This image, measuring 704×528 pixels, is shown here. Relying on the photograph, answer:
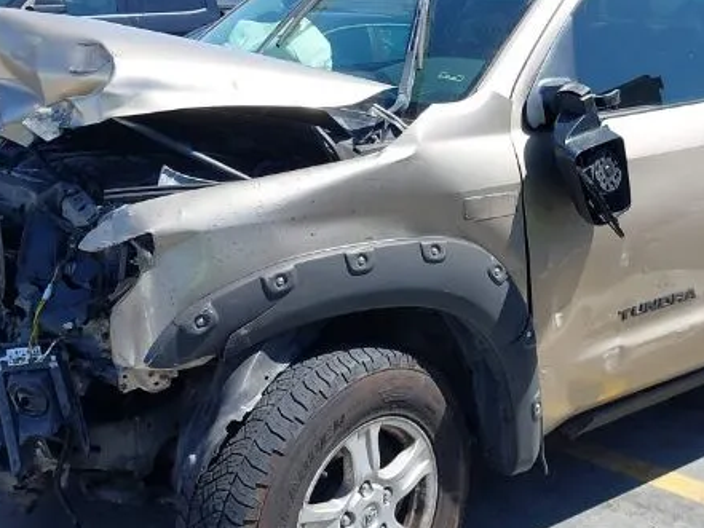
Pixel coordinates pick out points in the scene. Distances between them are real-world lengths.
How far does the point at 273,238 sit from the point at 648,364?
148cm

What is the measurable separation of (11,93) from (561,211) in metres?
1.50

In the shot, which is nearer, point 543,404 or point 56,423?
point 56,423

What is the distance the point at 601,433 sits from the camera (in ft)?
14.9

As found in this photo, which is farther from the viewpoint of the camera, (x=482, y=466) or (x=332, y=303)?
(x=482, y=466)

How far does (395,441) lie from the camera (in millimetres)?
3168

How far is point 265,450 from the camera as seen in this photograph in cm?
276

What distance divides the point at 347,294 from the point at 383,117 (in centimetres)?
55

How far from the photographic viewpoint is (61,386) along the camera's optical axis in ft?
9.11

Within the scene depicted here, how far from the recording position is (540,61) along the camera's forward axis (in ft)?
10.8

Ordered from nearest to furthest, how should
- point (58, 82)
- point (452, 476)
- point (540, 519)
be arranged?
point (58, 82) → point (452, 476) → point (540, 519)

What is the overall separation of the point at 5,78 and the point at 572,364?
176 centimetres

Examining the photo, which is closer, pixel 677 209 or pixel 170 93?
pixel 170 93

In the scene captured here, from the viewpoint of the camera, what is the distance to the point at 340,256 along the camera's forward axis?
2833 mm

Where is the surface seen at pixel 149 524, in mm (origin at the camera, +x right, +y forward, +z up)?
(-678, 3969, -879)

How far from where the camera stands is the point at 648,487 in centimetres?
406

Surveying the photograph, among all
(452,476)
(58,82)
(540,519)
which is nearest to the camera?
(58,82)

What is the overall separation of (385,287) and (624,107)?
1.09 metres

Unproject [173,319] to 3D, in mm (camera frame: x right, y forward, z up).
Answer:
(-405, 2665, -127)

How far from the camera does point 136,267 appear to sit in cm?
265

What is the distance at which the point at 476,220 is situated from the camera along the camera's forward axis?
3.10 metres

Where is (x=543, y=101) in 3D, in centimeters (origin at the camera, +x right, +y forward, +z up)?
(55, 321, 47)

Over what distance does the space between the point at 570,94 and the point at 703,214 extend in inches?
30.9
